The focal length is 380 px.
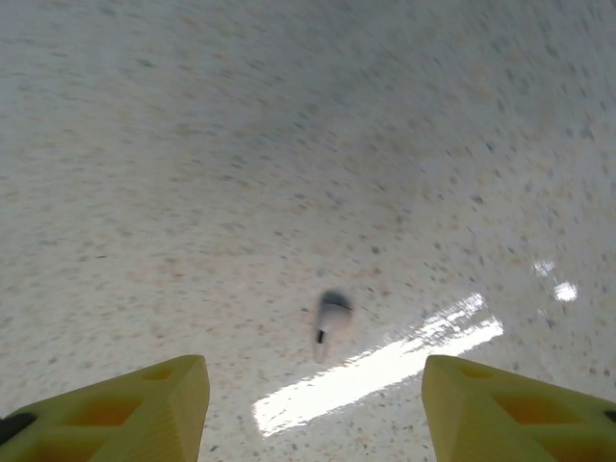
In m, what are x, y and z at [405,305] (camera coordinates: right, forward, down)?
(0.046, 0.180, 0.034)

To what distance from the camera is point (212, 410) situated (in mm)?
209

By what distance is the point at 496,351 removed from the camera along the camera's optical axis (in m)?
0.175

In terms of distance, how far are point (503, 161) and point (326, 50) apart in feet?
0.300

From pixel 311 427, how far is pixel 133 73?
20.3 centimetres

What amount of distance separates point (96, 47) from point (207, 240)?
11.1cm

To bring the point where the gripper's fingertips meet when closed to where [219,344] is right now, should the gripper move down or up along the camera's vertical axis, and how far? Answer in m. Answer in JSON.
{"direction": "down", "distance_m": 0.024}

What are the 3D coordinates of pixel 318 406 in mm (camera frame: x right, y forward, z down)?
(5, 197, 90)

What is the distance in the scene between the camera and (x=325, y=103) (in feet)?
0.561

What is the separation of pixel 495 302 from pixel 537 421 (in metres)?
0.109

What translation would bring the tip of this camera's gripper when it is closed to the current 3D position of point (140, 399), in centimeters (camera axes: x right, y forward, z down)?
(-3.3, -2.3, -0.4)

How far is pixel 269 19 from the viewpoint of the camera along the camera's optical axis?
0.555 feet

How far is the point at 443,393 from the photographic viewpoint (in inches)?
3.19

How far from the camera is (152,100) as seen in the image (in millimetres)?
186

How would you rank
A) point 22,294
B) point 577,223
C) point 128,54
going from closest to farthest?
point 577,223, point 128,54, point 22,294

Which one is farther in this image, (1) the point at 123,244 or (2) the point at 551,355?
(1) the point at 123,244

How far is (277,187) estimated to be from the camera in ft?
0.596

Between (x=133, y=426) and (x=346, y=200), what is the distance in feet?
0.438

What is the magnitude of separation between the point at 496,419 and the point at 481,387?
1.1cm

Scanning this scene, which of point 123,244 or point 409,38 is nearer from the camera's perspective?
point 409,38

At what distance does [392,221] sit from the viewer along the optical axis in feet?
0.572

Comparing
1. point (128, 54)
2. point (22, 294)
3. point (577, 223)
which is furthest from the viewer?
point (22, 294)

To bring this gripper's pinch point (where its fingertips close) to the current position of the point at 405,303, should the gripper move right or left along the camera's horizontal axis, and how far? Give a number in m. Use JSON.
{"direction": "right", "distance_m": 0.044}

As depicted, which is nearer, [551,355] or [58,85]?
[551,355]

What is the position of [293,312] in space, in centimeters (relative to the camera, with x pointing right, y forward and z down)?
(-0.8, 19.1, 3.9)

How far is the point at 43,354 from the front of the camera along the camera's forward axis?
0.738 feet

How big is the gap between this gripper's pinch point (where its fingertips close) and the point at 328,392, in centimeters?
11.2
